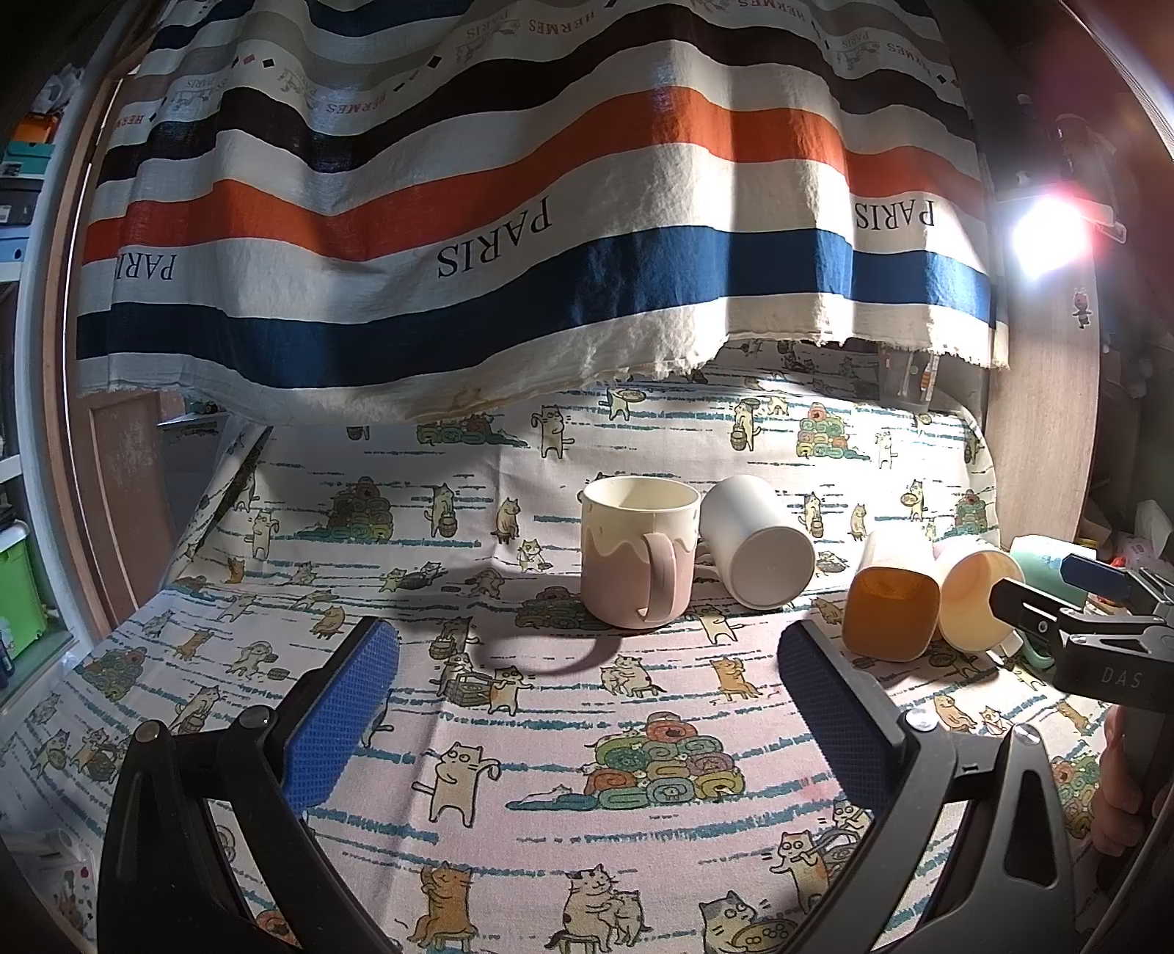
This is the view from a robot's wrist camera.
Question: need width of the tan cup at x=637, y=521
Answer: 3.0in

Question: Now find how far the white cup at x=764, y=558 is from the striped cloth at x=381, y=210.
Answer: 18.1in

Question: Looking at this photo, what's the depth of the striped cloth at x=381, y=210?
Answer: 13.4in

